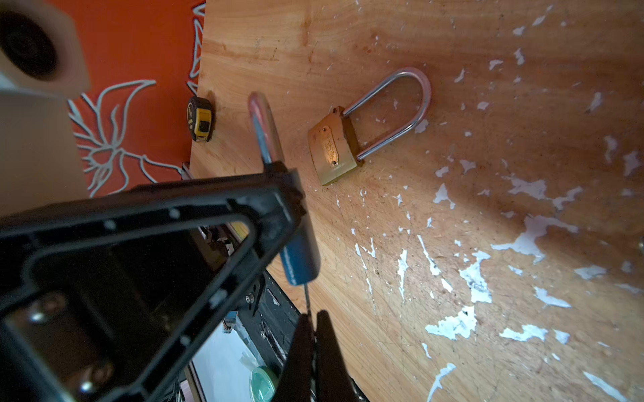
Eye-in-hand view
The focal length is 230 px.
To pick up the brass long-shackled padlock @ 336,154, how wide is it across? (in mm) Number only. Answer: 46
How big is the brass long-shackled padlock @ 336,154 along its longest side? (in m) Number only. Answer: 0.113
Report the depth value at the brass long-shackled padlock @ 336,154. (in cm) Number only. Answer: 20.5
